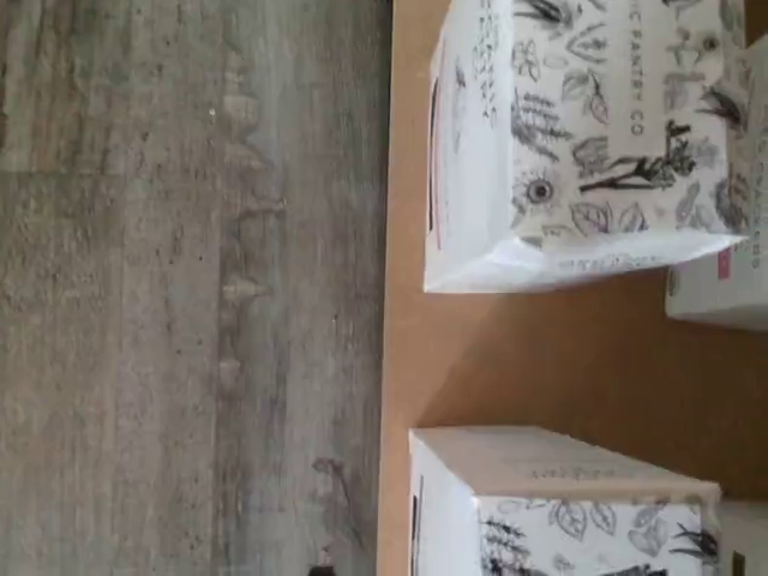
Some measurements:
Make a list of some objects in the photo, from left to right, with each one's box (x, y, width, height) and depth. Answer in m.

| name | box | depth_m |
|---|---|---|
| white printed box | [410, 427, 310, 149] | 0.179 |
| white printed box | [425, 0, 323, 293] | 0.187 |
| white printed box | [666, 37, 102, 293] | 0.311 |

